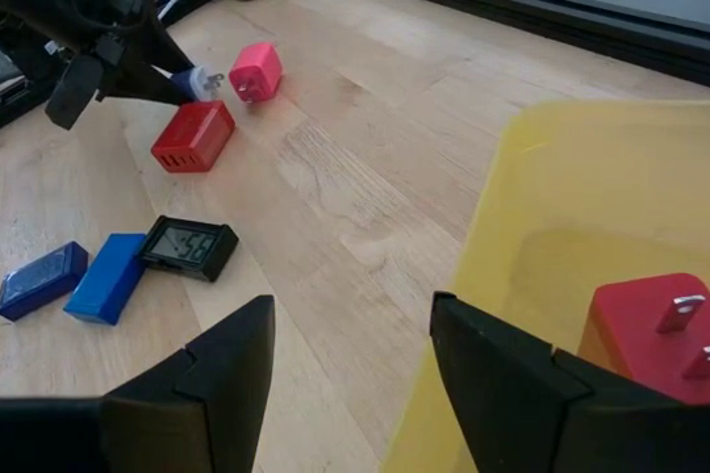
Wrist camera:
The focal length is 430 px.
Prompt: Which side of the dark blue block at (44, 279) is its far side from the gripper, right or left, as the camera sees it?
Response: left

Prompt: Would cropping away the left half of this picture keep the light blue block at (108, 275) in view?
Response: no

Prompt: Which border of the image, right or left, is farther from the yellow tray at (547, 197)?
Response: left

